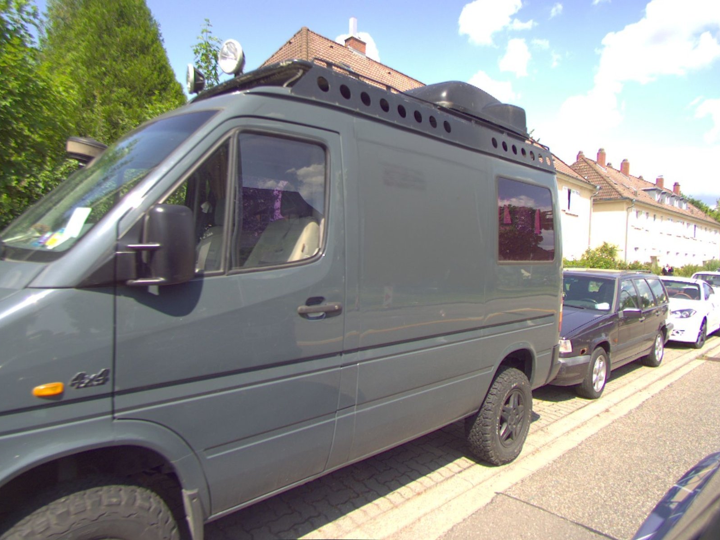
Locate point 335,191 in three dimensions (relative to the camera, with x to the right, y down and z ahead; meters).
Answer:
(-0.12, -0.37, 2.17)

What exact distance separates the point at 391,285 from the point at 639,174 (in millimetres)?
54851

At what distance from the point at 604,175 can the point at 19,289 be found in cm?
4251

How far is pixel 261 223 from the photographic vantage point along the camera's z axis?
171 cm

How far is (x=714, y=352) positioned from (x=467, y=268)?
8.64 metres

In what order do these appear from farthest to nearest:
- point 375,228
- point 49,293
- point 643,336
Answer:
point 643,336 > point 375,228 > point 49,293

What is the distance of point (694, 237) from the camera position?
46.3 m

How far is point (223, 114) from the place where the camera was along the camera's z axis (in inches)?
73.0

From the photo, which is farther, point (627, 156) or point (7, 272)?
point (627, 156)

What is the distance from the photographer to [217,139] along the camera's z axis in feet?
5.98

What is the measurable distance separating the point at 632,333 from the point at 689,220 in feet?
158

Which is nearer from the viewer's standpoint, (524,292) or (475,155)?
(475,155)

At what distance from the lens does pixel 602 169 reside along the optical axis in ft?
126

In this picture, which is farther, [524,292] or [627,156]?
[627,156]

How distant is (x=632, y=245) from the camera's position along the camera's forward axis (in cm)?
3600

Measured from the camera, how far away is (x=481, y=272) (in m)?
3.11

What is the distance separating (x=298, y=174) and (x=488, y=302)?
67.2 inches

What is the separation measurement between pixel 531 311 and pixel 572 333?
1.76m

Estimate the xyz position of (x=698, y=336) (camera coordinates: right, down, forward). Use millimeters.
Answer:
(6364, 1209, 8910)

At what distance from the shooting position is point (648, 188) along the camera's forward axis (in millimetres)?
42991

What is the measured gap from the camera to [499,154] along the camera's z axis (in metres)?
3.29

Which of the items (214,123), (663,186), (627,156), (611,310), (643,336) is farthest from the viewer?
(663,186)

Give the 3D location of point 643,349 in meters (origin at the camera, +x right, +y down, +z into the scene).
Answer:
(3.90, 1.06, 6.48)
